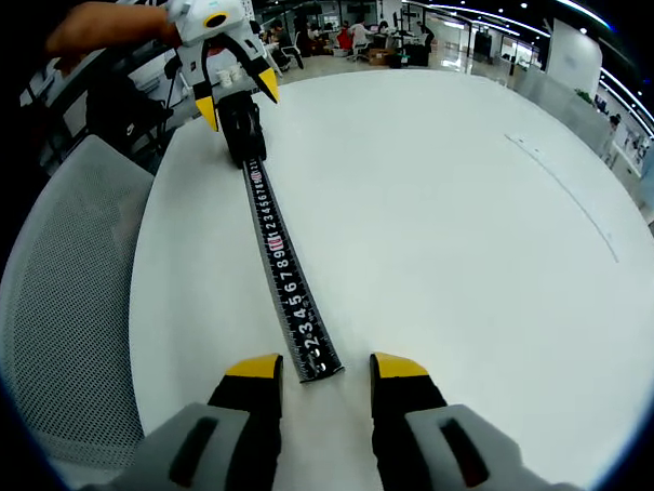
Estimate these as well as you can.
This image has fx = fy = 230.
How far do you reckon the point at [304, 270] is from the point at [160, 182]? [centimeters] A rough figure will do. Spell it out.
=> Thirty centimetres.
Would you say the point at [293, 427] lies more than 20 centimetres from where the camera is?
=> No.
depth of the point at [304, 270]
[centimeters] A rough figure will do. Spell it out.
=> Seventeen centimetres.
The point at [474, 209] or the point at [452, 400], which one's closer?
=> The point at [452, 400].
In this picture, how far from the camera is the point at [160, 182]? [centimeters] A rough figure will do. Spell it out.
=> Twenty-nine centimetres.
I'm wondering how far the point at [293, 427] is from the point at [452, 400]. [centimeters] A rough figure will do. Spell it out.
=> Ten centimetres.
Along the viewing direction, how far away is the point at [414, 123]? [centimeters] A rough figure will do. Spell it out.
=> Twenty-nine centimetres.
